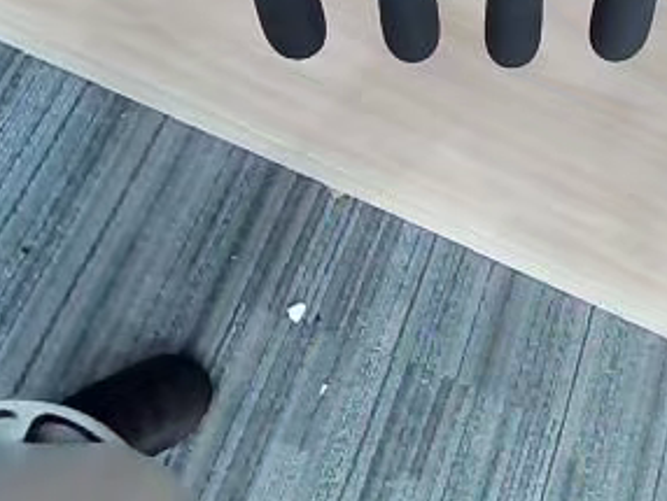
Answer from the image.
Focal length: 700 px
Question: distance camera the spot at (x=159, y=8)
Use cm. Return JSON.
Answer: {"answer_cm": 56.6}

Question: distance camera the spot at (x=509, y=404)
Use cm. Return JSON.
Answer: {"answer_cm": 65.7}

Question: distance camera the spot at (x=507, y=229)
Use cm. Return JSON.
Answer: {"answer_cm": 60.8}

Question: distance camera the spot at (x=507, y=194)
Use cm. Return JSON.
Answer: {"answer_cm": 60.6}

